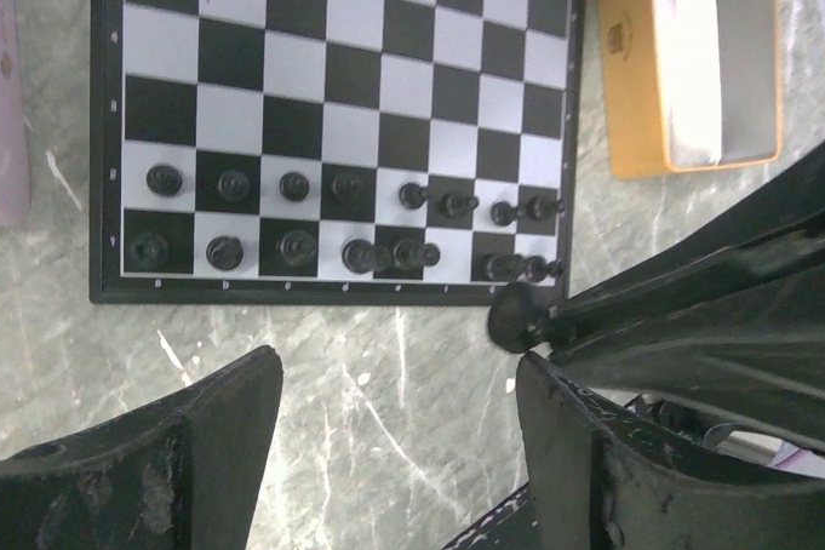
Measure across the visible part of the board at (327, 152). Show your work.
Real size ≈ 27.7 cm
Opposite edges: (92, 152), (573, 152)
Size in pixels = 573 - 92 = 481 px
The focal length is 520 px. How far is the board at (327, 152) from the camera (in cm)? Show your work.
Depth = focal length · real size / size in pixels = 520 · 27.7 / 481 = 29.9 cm
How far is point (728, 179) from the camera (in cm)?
43.1
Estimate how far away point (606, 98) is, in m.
0.371
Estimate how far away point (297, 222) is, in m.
0.280
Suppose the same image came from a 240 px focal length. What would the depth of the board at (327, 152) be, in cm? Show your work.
Depth = focal length · real size / size in pixels = 240 · 27.7 / 481 = 13.8 cm
